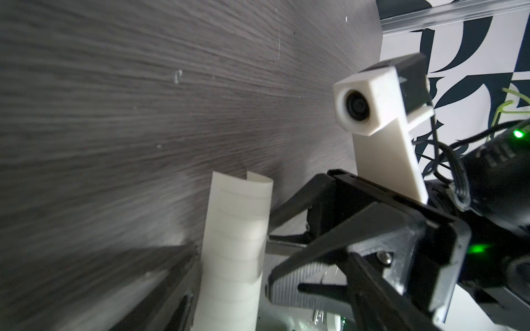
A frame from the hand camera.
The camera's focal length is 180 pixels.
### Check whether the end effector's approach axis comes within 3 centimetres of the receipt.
yes

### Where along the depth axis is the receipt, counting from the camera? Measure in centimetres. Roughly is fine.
about 10 centimetres

